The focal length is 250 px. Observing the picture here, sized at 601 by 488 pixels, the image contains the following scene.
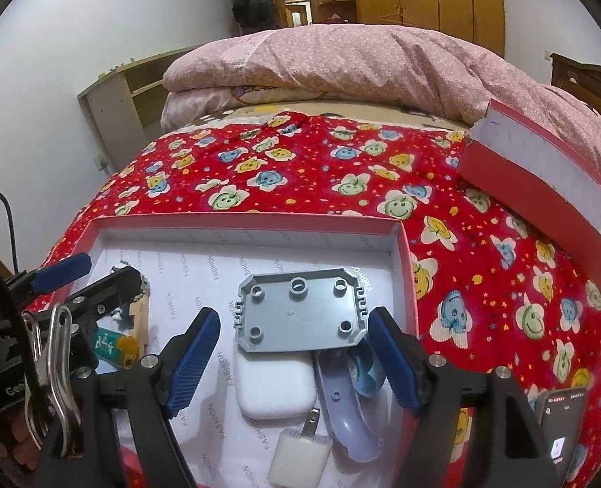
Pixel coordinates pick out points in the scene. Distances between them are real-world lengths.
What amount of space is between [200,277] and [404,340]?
0.147 m

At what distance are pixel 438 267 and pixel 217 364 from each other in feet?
0.534

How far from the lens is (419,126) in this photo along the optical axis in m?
0.405

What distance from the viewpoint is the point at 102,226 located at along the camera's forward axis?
7.65 inches

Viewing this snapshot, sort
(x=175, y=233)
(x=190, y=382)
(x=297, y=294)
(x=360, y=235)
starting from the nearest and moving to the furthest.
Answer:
(x=190, y=382), (x=297, y=294), (x=360, y=235), (x=175, y=233)

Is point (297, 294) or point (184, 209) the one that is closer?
point (297, 294)

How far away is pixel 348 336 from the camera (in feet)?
0.385

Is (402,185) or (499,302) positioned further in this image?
(402,185)

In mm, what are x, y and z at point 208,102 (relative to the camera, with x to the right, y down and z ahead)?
(-245, -381, 561)

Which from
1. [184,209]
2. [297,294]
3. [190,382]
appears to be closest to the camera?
[190,382]

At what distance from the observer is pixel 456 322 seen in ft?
0.430

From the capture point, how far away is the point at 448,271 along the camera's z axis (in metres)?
0.154

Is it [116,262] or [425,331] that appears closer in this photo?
[425,331]

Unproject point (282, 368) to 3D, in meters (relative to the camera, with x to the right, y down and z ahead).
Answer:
(-0.009, 0.062, 0.114)

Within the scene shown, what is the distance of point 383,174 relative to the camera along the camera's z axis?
0.259 meters

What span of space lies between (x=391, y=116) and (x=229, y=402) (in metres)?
0.528

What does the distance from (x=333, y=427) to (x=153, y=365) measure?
8.9 cm

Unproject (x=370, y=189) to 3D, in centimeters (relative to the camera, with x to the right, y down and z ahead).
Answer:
(6.9, -5.4, 23.5)

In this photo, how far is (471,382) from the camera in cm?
6.2

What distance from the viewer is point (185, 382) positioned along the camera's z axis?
7.1 centimetres

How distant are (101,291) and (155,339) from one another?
0.063m

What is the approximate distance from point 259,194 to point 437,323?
0.189 m

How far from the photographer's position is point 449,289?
0.146 meters
